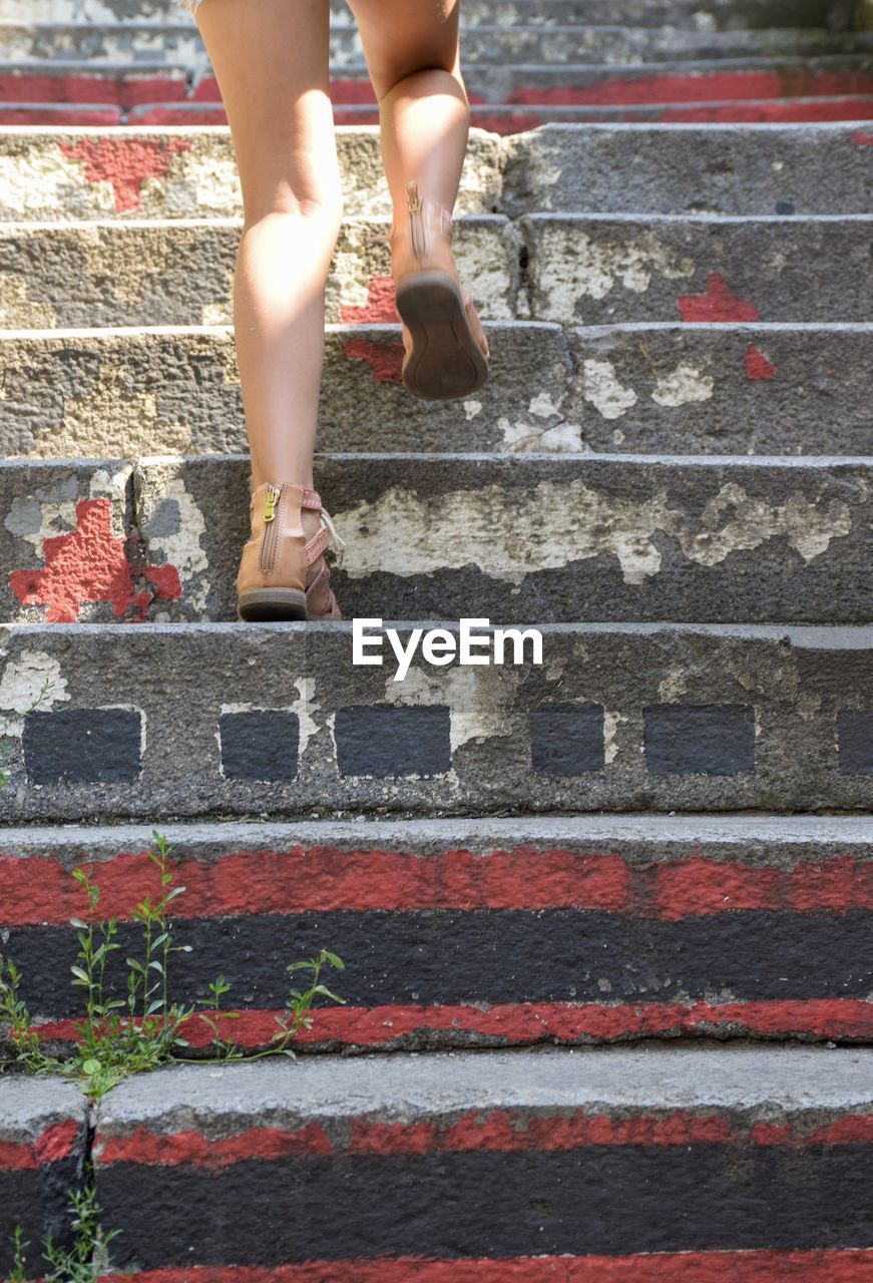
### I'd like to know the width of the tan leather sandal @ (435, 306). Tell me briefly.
About 0.07m across.

